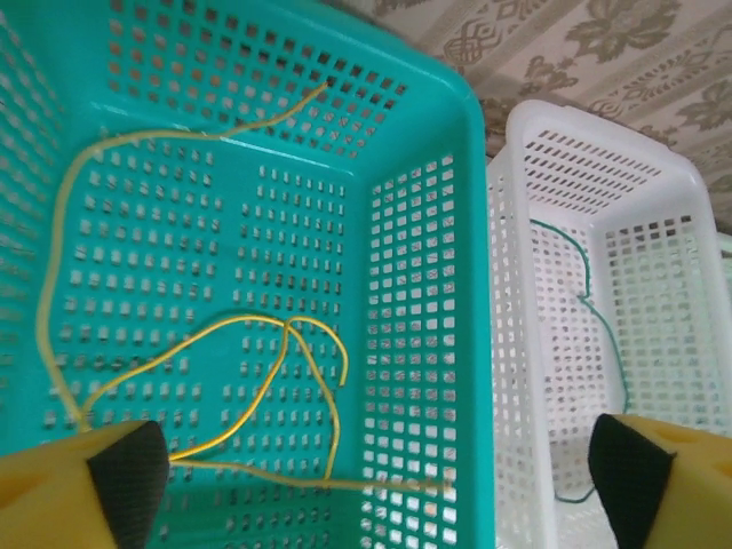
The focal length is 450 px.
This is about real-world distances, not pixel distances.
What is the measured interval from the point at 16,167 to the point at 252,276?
0.450 feet

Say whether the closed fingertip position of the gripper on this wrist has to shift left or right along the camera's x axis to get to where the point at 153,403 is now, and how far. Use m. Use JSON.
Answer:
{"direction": "left", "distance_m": 0.126}

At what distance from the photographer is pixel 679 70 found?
0.331 metres

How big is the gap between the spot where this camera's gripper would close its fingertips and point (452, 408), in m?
0.171

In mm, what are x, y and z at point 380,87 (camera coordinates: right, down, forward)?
(6, -118, 278)

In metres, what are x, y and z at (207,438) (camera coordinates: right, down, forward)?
(-0.097, 0.098, 0.266)

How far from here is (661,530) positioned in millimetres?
73

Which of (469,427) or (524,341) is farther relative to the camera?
(524,341)

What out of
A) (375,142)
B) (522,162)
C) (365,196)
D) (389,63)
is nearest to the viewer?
(389,63)

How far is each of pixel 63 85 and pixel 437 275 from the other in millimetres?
236

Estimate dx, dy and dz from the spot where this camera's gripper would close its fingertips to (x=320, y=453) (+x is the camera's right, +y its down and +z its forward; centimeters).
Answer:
(-3.5, 8.6, 20.5)

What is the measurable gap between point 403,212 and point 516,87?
15.8 cm

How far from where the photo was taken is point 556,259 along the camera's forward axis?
1.479 ft

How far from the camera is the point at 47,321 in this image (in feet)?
0.776

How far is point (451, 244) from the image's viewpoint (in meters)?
0.275

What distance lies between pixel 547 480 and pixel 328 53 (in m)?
0.276

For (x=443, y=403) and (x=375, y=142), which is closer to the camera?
(x=443, y=403)

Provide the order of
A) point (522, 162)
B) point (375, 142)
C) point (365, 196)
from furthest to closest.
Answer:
1. point (365, 196)
2. point (375, 142)
3. point (522, 162)

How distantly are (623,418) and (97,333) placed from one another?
0.260 meters

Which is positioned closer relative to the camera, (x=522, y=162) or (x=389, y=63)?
(x=389, y=63)

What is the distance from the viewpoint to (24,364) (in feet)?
0.744

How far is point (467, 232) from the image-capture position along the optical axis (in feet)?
0.874

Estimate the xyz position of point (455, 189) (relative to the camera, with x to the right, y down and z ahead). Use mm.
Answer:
(54, -54, 279)

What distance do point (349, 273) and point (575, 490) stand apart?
29.4cm

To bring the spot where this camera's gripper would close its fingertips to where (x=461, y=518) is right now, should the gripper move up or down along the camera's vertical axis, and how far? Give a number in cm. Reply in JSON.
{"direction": "down", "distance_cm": 9.5}

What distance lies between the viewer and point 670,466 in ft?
0.230

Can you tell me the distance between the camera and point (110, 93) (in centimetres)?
26.4
